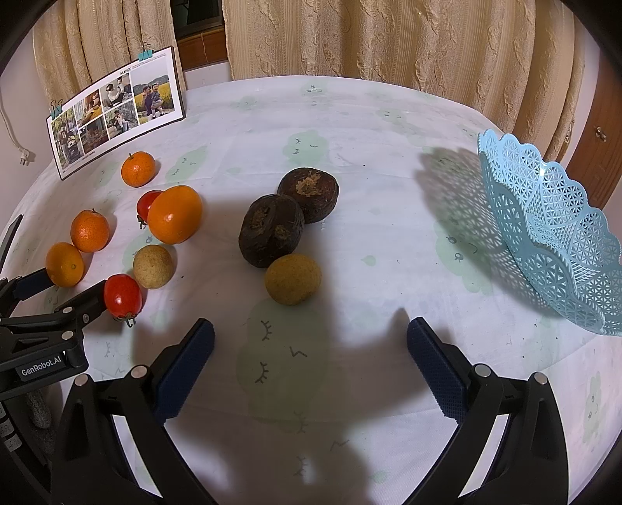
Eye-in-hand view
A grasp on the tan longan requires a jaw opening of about 28 millimeters.
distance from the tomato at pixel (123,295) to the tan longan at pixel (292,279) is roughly 98 millimeters
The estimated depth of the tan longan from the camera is 111 millimeters.
